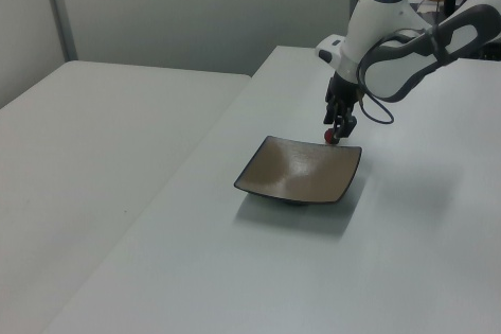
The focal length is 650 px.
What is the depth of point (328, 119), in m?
1.45
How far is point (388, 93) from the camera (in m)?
1.14
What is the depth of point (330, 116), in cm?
144.4
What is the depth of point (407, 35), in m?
1.15
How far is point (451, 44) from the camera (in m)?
1.04
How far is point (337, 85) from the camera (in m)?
1.31
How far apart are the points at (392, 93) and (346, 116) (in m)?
0.21
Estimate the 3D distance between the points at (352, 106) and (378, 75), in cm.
21.1
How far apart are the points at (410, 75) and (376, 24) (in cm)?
13.4
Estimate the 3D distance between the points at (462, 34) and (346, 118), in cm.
34.2
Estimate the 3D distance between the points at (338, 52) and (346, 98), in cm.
9.8
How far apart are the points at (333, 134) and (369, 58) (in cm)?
28.1
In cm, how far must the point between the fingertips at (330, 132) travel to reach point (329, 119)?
3.1
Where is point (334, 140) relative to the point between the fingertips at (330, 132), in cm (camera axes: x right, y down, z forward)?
0.2, 2.4, -3.8
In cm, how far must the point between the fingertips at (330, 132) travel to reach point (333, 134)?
4.6
